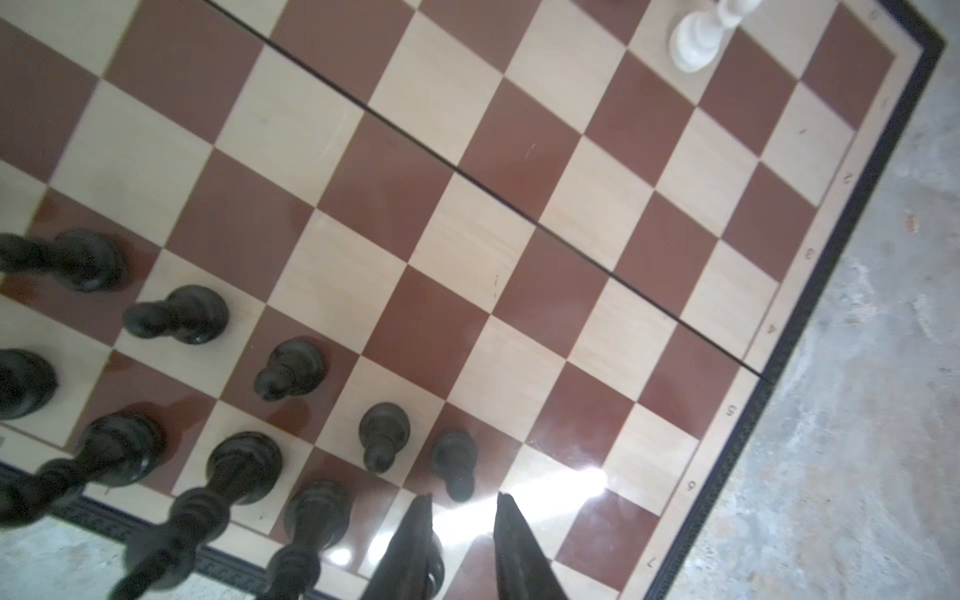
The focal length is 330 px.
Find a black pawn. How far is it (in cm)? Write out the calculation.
Location: (454, 460)
Endpoints: (431, 462), (476, 467)
Span in pixels = sqrt((476 - 431)^2 + (467 - 462)^2) = 45 px
True span ≈ 1.4 cm
Distance from the camera = focal length * true span / span in pixels = 330 * 1.4 / 45 = 10.3 cm
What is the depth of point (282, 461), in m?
0.107
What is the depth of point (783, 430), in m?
0.153
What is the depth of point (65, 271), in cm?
8.6
